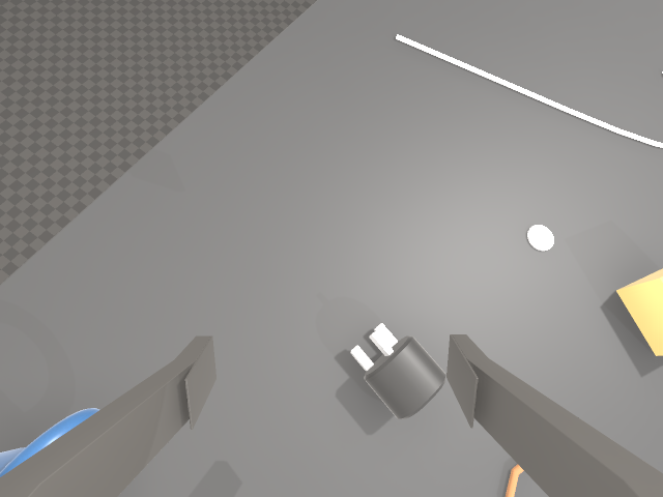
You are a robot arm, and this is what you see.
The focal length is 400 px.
Does the gap between the lens and point (509, 364) exceed 20 inches? No.
Does the gap between the lens and the coin at (541, 237) exceed 24 inches? No.
Does the gap between the lens and point (356, 156) exceed 7 inches? Yes.
Does the gap between the lens and the plug at (401, 373) exceed 4 inches? Yes.
Does the gap between the lens and point (635, 334) exceed 28 inches? No.
